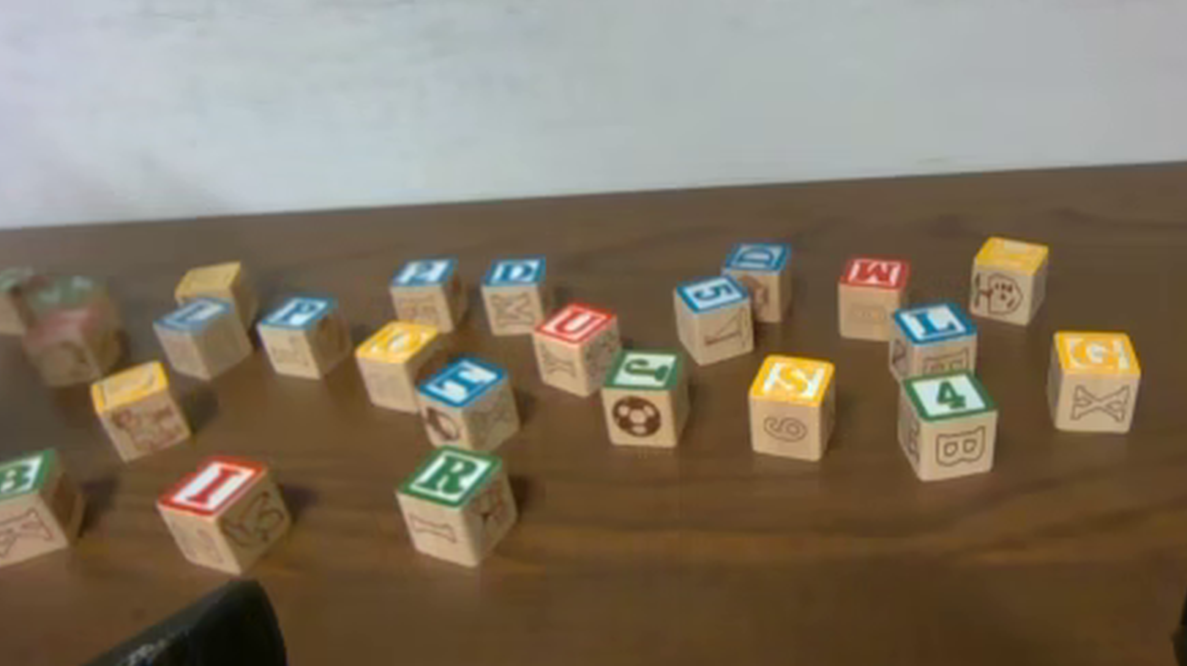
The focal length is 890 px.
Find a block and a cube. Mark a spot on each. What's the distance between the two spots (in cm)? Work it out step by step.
Block: pixel (225, 511), depth ~ 32.7 cm
Cube: pixel (457, 498), depth ~ 32.0 cm
Gap in the image plane ~ 8.9 cm
Depth gap = 32.7 - 32.0 = 0.7 cm
Total distance = sqrt(gap in the image plane**2 + depth gap**2) = sqrt(8.9**2 + 0.7**2) = 8.9 cm
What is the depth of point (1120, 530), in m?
0.32
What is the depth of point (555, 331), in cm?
41.4
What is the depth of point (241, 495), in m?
0.33
